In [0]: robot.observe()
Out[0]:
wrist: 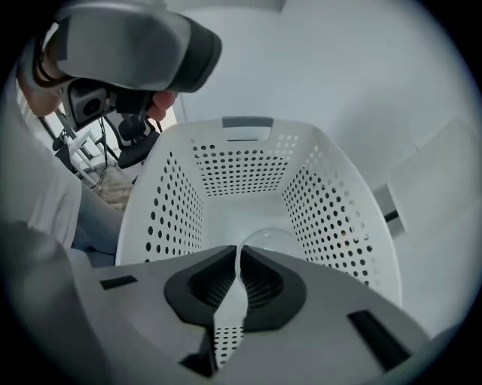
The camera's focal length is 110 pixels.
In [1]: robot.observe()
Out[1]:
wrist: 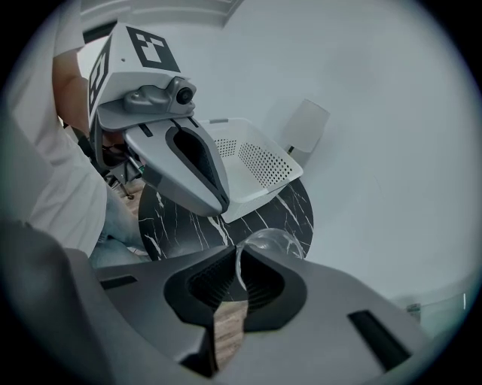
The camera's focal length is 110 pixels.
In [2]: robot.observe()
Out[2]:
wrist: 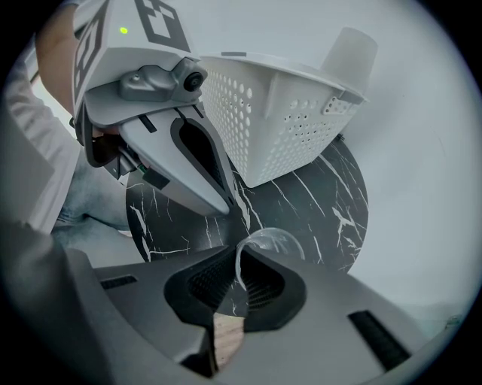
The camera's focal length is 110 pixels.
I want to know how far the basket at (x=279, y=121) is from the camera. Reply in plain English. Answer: From the viewpoint of this photo, the basket at (x=279, y=121) is 0.096 m away.
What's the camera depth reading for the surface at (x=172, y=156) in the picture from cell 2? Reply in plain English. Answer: The camera is separated from the surface at (x=172, y=156) in the picture from cell 2 by 0.080 m.
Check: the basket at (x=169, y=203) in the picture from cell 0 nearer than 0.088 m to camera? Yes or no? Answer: No
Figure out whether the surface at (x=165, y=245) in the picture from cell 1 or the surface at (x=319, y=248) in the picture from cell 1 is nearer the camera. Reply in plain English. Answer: Of the surface at (x=319, y=248) in the picture from cell 1 and the surface at (x=165, y=245) in the picture from cell 1, the camera is closer to the surface at (x=165, y=245) in the picture from cell 1.
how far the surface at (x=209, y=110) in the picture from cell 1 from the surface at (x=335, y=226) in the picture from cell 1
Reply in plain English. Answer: Measured point to point, the surface at (x=209, y=110) in the picture from cell 1 and the surface at (x=335, y=226) in the picture from cell 1 are 1.199 m apart.
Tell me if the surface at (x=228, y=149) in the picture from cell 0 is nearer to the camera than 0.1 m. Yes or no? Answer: No
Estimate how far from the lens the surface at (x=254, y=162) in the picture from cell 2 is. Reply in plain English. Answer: From where the picture was taken, the surface at (x=254, y=162) in the picture from cell 2 is about 0.167 m away.
